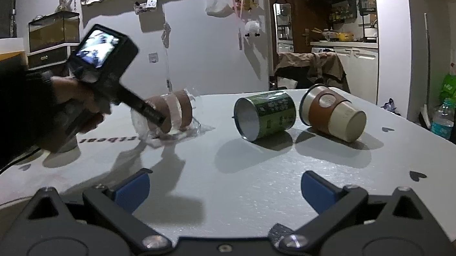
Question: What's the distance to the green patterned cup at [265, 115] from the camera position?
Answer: ~36.4 centimetres

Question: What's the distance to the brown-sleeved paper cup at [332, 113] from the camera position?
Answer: ~34.9 centimetres

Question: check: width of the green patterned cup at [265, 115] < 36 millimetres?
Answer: No

